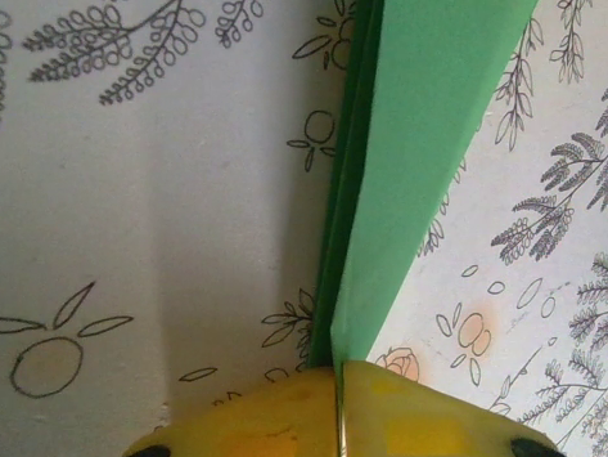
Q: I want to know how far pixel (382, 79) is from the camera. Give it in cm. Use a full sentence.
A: In this image, the depth of pixel (382, 79) is roughly 8.4 cm.
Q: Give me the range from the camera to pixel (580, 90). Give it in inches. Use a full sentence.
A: Measured from the camera, pixel (580, 90) is 4.8 in away.
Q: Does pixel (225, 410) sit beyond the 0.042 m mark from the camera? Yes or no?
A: yes
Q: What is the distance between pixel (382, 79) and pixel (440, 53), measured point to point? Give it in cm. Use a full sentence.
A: Going straight from pixel (382, 79) to pixel (440, 53) covers 1.4 cm.
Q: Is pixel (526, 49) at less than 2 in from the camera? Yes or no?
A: no
